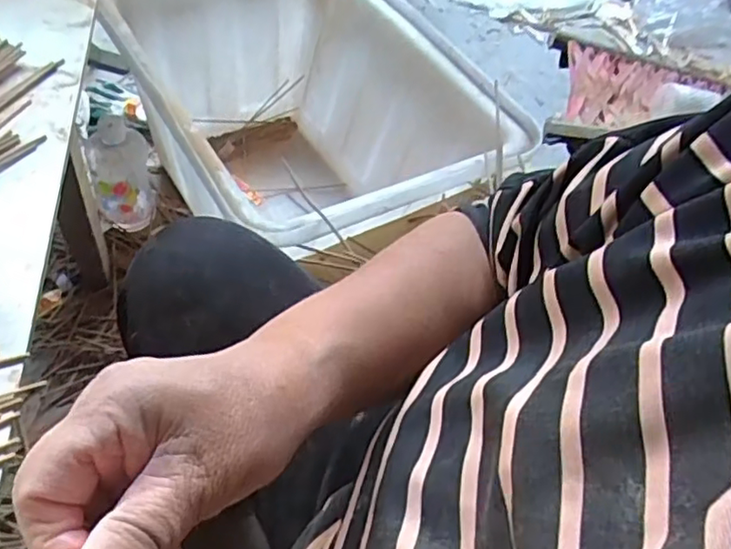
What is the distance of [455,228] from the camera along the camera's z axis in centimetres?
35.3

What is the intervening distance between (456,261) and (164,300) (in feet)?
0.748

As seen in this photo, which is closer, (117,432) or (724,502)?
(724,502)

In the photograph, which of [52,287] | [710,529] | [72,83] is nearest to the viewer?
[710,529]

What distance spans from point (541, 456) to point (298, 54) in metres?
1.024

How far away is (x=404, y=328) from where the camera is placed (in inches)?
11.54

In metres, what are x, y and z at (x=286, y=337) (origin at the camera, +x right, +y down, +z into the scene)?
(-0.032, 0.025, 0.248)

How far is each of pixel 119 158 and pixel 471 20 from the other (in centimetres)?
95.5

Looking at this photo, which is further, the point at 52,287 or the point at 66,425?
the point at 52,287

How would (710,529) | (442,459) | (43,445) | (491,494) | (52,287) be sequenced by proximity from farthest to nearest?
(52,287) → (442,459) → (491,494) → (43,445) → (710,529)

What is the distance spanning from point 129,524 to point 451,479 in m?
0.106

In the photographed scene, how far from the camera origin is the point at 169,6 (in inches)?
38.45

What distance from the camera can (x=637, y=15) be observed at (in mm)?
1661

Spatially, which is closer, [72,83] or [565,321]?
[565,321]

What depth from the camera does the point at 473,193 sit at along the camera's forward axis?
0.867m

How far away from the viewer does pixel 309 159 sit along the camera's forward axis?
4.051ft

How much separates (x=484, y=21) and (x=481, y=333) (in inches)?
57.38

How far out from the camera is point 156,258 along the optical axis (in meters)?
0.462

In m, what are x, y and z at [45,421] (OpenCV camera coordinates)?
(-0.428, 0.197, 0.791)

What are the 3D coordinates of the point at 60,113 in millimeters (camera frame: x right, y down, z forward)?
(-283, -149, 554)

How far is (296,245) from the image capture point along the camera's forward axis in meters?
0.682

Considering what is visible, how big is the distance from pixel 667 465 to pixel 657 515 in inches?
0.52

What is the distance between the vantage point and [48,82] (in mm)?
579
